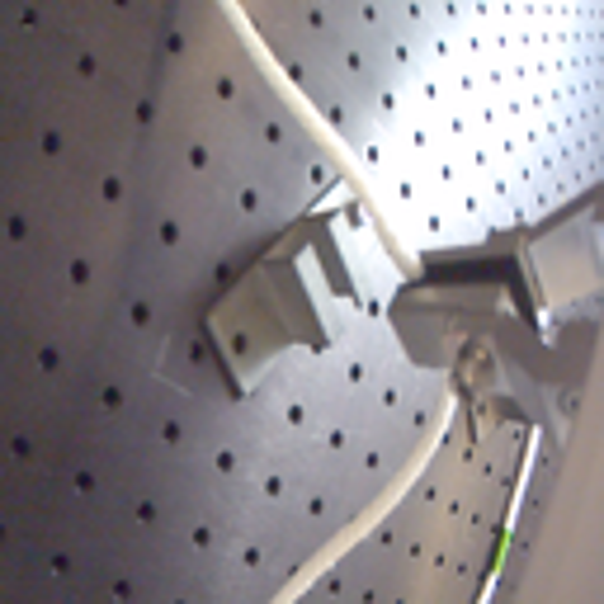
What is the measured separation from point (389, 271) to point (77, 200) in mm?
139

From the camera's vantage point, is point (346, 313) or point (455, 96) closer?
point (346, 313)

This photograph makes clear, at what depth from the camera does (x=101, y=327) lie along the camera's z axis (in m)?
0.154

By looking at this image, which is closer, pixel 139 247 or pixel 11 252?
pixel 11 252

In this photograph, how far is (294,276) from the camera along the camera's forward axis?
0.170 meters

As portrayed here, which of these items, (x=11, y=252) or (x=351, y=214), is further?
(x=351, y=214)

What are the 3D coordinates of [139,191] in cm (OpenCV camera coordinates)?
(-5.7, -2.9, 16.1)

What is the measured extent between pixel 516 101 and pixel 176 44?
0.228 metres

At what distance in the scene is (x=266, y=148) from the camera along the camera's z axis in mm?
190

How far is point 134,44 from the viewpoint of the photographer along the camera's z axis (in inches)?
6.21

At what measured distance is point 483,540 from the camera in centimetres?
28.1

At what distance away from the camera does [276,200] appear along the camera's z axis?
0.633 feet

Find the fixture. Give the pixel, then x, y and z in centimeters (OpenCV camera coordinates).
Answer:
(290,304), at (-0.6, 0.0, 18.3)

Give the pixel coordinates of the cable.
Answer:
(318, 120)

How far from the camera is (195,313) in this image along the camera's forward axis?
0.174 meters

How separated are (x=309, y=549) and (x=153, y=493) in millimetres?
74

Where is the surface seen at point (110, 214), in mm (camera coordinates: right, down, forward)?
(-65, -23, 155)

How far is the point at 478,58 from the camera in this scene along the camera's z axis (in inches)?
10.69

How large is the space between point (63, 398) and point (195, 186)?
0.072 metres
